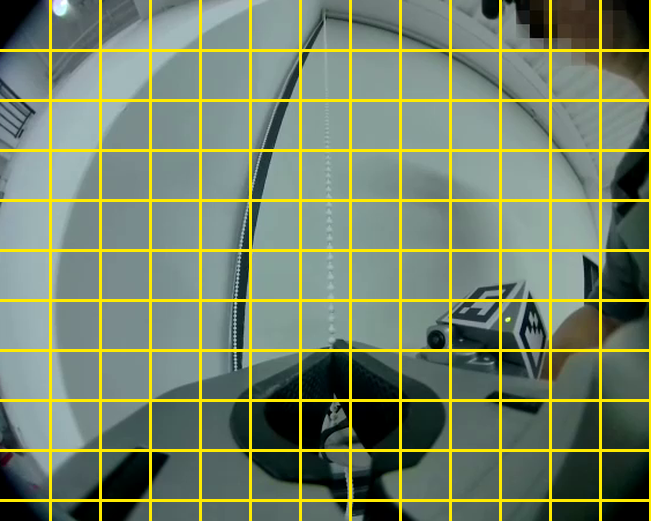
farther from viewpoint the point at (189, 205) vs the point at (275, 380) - The point at (189, 205)
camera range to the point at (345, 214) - 27.2 centimeters
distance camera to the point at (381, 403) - 6.1 centimeters
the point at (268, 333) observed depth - 23.3 centimeters
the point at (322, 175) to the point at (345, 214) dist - 8.0 centimeters
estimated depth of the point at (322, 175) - 27.7 centimeters
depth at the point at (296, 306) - 24.3 centimeters
